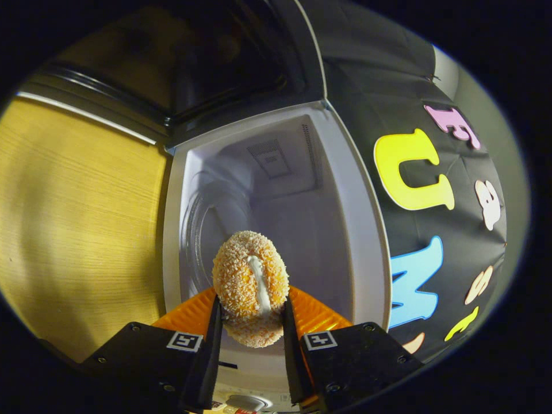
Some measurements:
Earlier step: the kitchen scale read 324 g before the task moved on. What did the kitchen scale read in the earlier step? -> The kitchen scale read 324 g.
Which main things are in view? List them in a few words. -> Seeded bun, open microwave, colourful letters, gripper
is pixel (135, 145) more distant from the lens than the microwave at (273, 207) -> No
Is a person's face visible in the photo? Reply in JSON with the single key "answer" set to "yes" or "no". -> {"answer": "no"}
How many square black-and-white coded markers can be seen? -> There are two coded markers.
